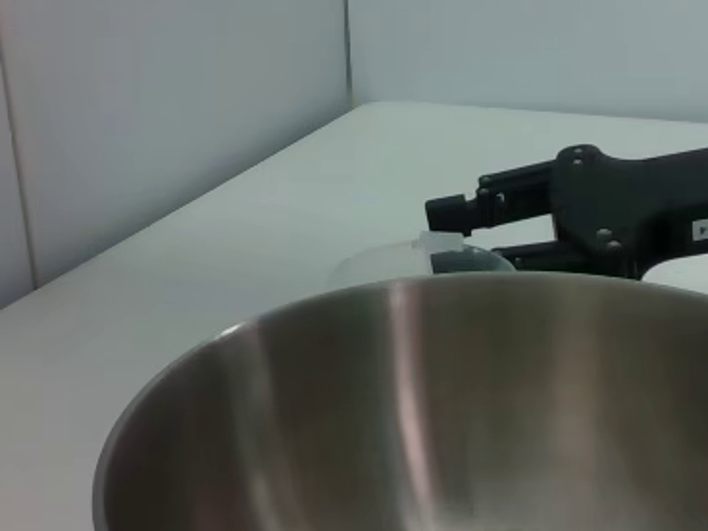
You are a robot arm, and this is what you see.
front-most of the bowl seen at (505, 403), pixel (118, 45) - the bowl seen at (505, 403)
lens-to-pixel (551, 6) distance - 891 millimeters
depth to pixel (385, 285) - 402 millimeters
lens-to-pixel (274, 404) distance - 377 millimeters
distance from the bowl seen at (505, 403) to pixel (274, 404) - 85 millimeters
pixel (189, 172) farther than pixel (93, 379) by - 236 millimeters
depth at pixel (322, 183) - 784 millimeters
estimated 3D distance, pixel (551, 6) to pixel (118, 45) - 359 millimeters
